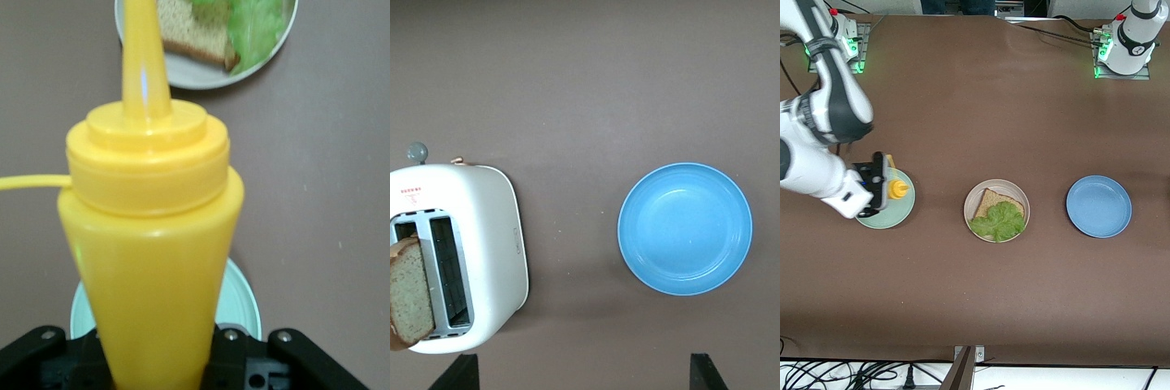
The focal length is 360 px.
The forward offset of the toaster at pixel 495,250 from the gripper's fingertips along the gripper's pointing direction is 270mm.
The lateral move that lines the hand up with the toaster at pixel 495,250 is 127mm to the left.
